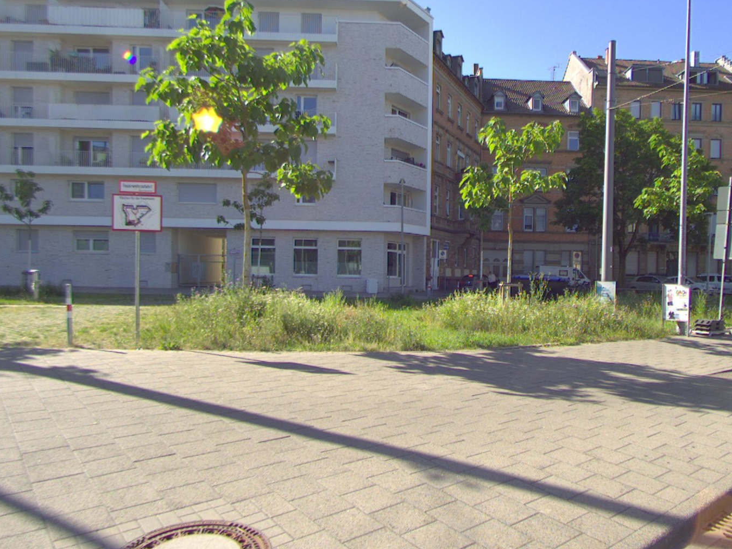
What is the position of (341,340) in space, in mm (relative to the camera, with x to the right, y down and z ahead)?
(-422, 1123, 9603)

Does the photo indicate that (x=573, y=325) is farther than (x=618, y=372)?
Yes

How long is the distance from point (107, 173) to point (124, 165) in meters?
1.12

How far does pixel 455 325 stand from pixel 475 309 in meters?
0.61

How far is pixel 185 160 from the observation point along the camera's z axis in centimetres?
1146

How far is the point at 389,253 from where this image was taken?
39.5 metres

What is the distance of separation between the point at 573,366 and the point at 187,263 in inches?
1332

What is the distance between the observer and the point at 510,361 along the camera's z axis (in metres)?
8.20

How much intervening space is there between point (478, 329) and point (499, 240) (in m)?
38.9

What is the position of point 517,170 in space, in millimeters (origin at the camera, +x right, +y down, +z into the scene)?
(3852, -2558, 13501)

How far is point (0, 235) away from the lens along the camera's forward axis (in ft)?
118

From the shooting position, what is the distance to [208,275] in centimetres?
4221

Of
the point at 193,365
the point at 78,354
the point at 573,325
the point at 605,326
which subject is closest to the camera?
the point at 193,365

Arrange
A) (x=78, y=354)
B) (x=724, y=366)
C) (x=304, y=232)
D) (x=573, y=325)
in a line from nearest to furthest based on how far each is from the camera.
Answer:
(x=78, y=354) → (x=724, y=366) → (x=573, y=325) → (x=304, y=232)

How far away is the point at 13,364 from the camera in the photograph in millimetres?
7217

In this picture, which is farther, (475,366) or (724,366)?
(724,366)

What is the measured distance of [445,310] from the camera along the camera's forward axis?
43.6ft

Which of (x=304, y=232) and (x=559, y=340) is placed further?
(x=304, y=232)

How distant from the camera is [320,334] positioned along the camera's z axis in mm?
9849

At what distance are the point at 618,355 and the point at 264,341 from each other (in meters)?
6.10

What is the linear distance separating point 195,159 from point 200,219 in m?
25.6

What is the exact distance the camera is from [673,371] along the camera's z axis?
7.87m

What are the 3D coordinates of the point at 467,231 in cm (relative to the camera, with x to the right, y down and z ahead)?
(807, -325, 4209)
